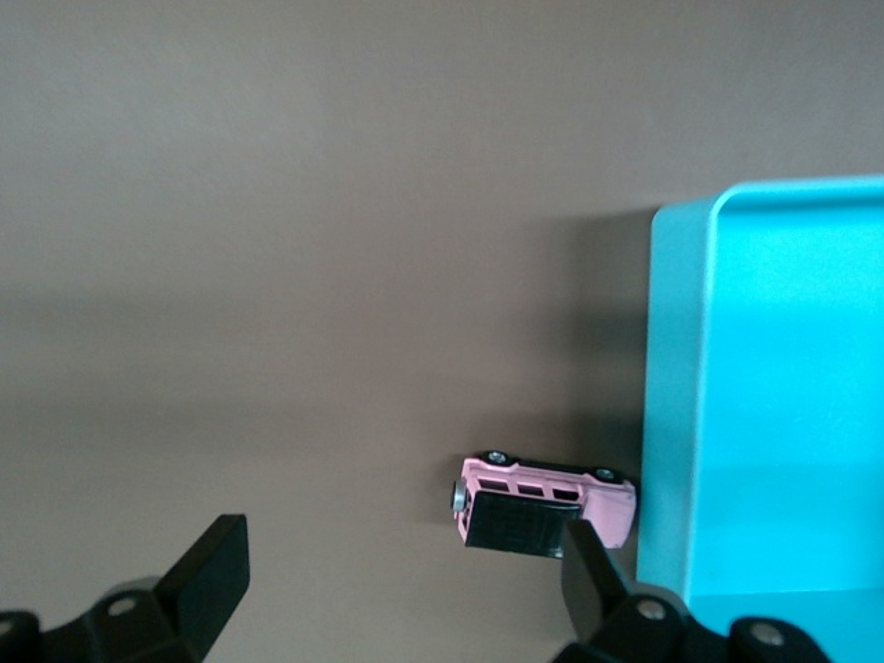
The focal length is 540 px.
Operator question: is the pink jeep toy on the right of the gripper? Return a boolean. true
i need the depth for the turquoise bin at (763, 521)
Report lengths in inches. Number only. 14.6
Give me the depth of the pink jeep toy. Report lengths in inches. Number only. 12.3
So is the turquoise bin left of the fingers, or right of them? right
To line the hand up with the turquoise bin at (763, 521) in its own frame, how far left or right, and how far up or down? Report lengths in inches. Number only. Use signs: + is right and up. (9.3, -3.7)
